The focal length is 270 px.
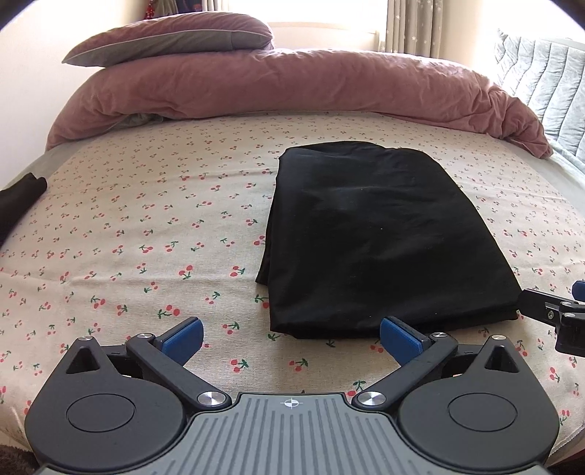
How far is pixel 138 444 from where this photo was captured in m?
0.040

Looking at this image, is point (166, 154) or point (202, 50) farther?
point (202, 50)

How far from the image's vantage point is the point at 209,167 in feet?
1.271

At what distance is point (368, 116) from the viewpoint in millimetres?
630

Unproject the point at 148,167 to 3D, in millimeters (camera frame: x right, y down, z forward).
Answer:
(-241, -145, 398)

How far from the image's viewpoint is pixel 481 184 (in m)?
0.373

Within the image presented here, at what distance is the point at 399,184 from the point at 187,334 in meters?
0.275

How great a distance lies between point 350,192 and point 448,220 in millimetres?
105

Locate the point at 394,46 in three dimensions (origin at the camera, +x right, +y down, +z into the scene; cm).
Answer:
(86.9, -177.6, 171.0)

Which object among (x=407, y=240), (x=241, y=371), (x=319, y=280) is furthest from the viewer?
(x=407, y=240)

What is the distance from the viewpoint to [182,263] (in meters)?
0.238

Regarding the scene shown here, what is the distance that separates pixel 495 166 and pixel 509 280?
0.431 metres

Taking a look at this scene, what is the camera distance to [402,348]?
4.27 inches

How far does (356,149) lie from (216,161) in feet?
0.711

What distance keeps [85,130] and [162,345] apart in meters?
0.800

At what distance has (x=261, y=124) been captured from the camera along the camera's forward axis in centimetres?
53.9

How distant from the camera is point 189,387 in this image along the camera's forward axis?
0.065 metres

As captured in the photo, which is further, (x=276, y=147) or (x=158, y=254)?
(x=276, y=147)

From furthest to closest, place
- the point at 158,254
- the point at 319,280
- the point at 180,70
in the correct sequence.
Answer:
the point at 180,70 > the point at 158,254 > the point at 319,280

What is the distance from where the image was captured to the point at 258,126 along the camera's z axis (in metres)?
0.525

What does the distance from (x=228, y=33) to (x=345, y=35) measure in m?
1.891

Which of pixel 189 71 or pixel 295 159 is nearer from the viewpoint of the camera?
pixel 295 159

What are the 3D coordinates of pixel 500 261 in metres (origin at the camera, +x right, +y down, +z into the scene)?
(0.197, 0.006, 0.204)
